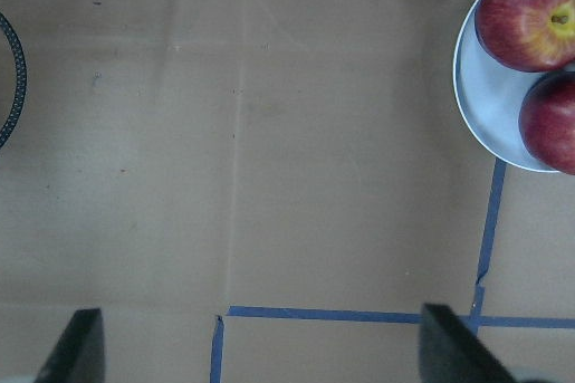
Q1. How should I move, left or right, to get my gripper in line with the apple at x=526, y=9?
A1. Right.

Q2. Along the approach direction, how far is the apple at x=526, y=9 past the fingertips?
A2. Approx. 8.4in.

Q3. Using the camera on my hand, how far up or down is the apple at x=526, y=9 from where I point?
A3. Up 4.8in.

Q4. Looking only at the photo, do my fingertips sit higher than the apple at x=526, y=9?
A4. No.

